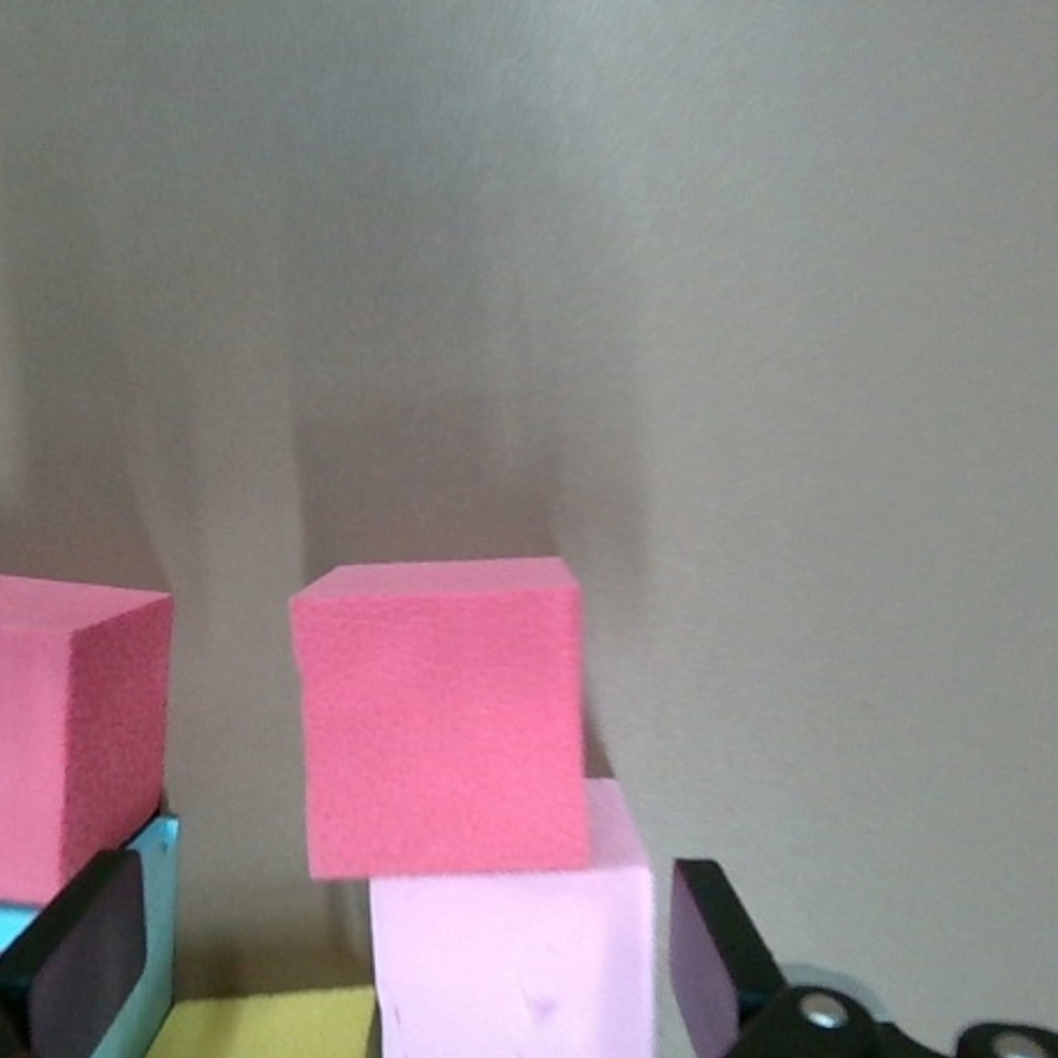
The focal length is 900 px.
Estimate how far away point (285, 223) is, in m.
0.233
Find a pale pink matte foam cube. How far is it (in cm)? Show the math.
Position in the image: (512, 978)
Edge pixels: (376, 945), (651, 945)
Size in the image = 651 − 376 = 275 px
True size ≈ 5.8 cm
Distance from the camera = focal length × true size / size in the image = 900 × 5.8 / 275 = 19.0 cm
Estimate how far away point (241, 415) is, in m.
0.238
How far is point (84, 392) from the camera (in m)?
0.239
